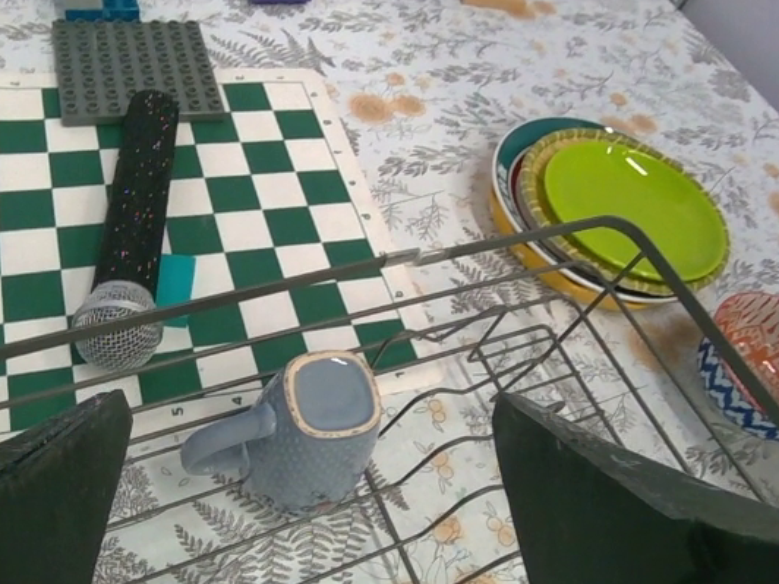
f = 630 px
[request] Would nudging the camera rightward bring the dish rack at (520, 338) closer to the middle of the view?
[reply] yes
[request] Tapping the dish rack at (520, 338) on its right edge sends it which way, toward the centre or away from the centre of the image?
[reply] toward the centre
